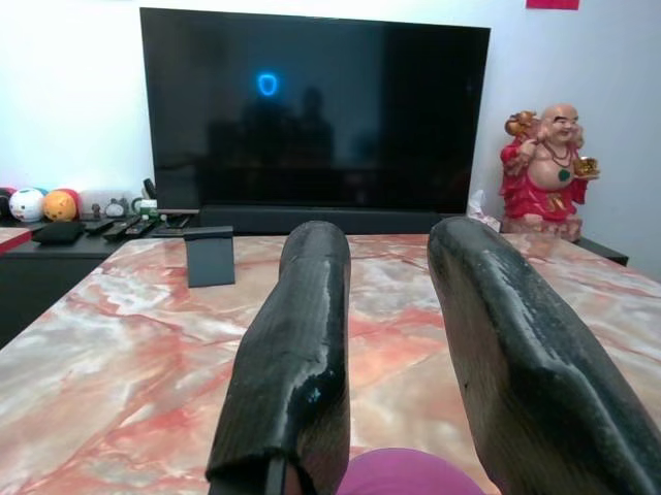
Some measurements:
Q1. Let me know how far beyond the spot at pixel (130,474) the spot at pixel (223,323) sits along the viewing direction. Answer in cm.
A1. 20.2 centimeters.

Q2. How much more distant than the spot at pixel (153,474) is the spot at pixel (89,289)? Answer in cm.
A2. 28.9 centimeters.

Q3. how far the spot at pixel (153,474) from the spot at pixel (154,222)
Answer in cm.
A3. 125.1 centimeters.

